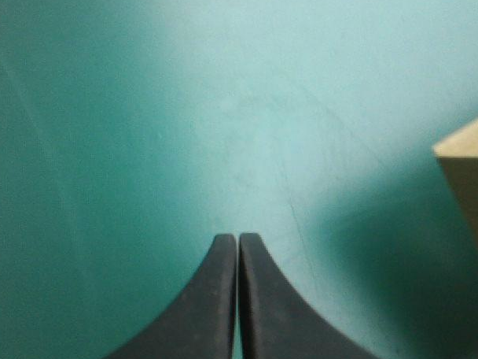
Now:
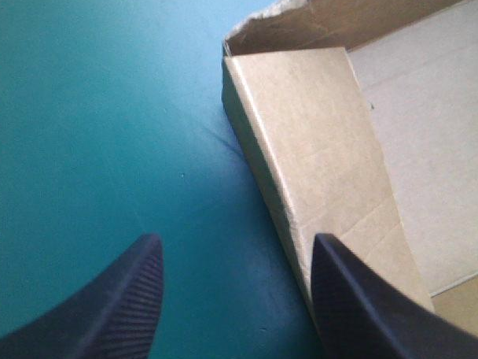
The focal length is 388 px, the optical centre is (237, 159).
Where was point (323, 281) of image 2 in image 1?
on the gripper
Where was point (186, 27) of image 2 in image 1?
[358, 52]
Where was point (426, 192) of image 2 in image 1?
out of view
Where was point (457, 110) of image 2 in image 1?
out of view
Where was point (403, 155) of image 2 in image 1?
out of view
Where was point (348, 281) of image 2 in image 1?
on the gripper
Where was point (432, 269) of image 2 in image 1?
out of view
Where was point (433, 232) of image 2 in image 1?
out of view
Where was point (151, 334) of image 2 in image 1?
on the gripper
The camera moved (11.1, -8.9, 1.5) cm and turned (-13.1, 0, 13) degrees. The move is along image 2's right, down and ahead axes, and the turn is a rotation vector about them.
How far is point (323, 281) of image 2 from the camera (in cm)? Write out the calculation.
Match in image 1: it moves with the camera, so can't triangulate
Depth ≈ 10.6 cm
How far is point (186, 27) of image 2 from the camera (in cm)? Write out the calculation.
Match in image 1: (358, 52)
Lens distortion: small
Without the rotation = (358, 52) rotated by (13.1, 0, -13) degrees = (330, -80)
Disparity in x = 330 − 186 = 144 px
Pixels from centre = 330 − 237 = 93 px
Depth = (focal length × move right − pixels from centre × move ahead) / disparity = (388 × 11.1 − 93 × 1.5) / 144 = (4306.8 − 139.5) / 144 = 4167.3 / 144 = 28.9 cm
